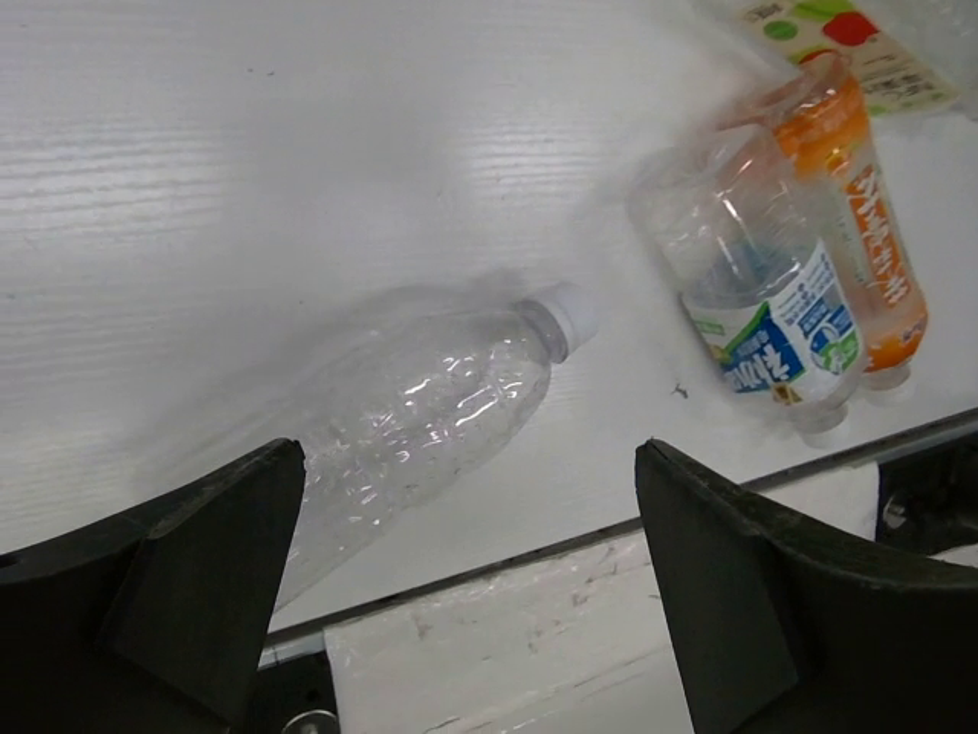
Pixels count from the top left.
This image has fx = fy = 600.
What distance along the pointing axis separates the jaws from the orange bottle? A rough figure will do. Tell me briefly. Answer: It's 19 centimeters.
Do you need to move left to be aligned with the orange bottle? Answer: Nope.
